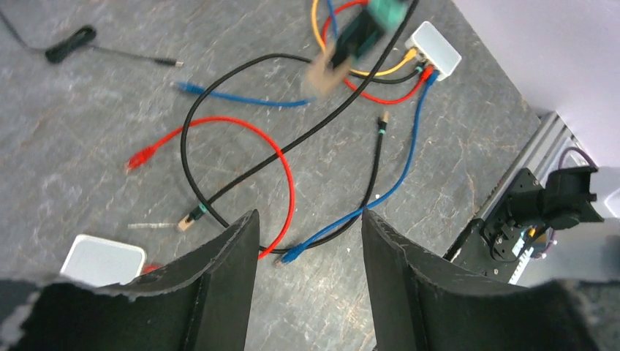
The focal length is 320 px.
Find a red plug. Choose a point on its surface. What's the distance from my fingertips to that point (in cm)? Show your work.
Where the fingertips would meet: pixel (310, 216), depth ≈ 14.9 cm
Red plug: pixel (142, 156), depth ≈ 38.6 cm
Forward = object depth - fingertip depth = 38.6 - 14.9 = 23.7 cm
Right of the fingertips ≈ -20.9 cm
Down from the fingertips ≈ -4.3 cm
Total distance = sqrt(forward^2 + right^2 + down^2) = sqrt(23.7^2 + (-20.9)^2 + (-4.3)^2) = 31.9 cm
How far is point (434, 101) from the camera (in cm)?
59.6
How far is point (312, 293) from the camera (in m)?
0.43
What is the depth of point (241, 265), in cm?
10.4
